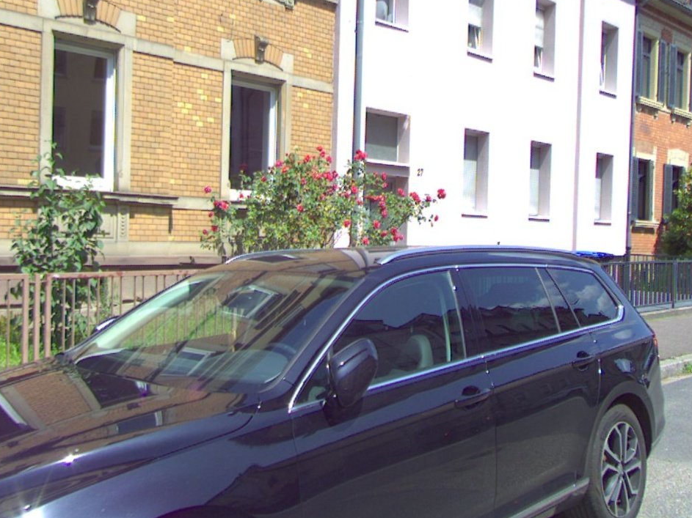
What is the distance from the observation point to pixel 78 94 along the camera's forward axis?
1142cm

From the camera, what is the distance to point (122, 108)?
9173mm

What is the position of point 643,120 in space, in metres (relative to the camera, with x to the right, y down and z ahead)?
(7.82, -3.57, 20.37)

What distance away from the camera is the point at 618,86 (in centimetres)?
1903

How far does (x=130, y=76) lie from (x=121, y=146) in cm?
90

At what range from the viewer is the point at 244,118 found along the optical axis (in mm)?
13728

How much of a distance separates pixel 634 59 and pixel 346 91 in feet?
34.7

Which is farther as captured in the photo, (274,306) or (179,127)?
(179,127)

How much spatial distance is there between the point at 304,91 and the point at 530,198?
268 inches

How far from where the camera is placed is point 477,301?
3223 mm

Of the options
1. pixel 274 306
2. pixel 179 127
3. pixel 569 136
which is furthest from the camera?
pixel 569 136

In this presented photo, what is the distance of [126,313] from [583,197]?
1581 centimetres

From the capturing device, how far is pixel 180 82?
9.94m

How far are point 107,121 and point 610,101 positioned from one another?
535 inches

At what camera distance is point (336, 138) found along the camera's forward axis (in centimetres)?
1205

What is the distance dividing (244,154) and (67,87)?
11.5 ft

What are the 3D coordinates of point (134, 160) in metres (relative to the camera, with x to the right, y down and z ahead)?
(-2.80, -1.25, 9.33)

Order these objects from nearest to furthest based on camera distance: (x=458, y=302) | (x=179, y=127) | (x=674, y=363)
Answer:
(x=458, y=302) < (x=674, y=363) < (x=179, y=127)

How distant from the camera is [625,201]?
19.4 metres

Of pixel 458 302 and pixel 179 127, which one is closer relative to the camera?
pixel 458 302

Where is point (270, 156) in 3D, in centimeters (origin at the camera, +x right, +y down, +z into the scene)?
(-122, -157, 1146)

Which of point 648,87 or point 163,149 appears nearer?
point 163,149

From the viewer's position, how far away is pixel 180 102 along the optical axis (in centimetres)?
994
